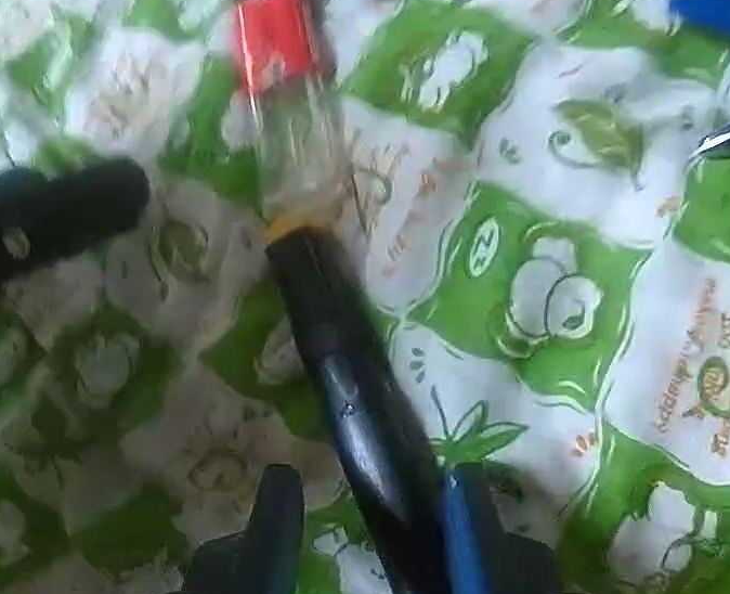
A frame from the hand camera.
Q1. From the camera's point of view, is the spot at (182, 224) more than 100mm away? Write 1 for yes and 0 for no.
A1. 1

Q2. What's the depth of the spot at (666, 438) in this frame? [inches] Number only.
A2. 4.7

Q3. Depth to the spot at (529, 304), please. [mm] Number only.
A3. 135

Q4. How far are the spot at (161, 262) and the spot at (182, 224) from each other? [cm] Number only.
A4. 1.2

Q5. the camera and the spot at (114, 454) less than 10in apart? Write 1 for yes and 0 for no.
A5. 1

